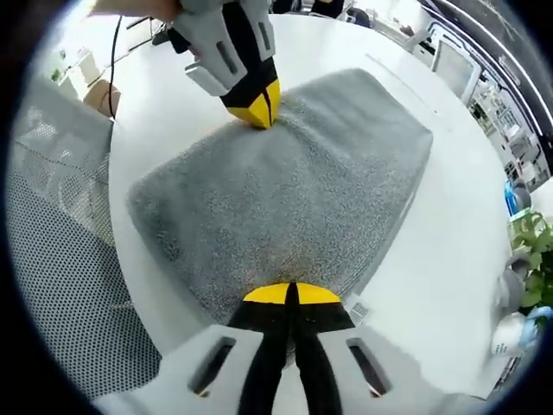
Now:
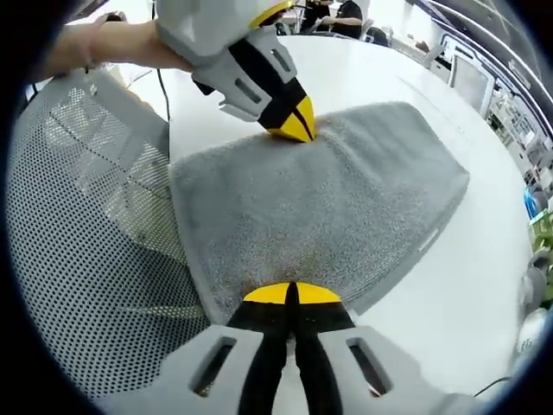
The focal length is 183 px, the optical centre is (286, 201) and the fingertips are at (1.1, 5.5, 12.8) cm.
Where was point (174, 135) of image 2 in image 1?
[116, 152]
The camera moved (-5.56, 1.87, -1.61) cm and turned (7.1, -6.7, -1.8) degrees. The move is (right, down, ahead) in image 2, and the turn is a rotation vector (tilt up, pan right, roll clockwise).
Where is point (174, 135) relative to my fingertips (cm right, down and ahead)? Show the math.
Match in image 1: (116, 152)
Lens distortion: too large to triangulate
Depth ≈ 19.9 cm
Right of the camera ≈ -14.9 cm
Down from the camera ≈ -8.8 cm
Offset = (right, down, depth) - fingertips = (-14.9, -8.8, 19.9) - (1.1, 5.5, 12.8) = (-16.0, -14.3, 7.1) cm
If I closed now, would that point be between the fingertips? no
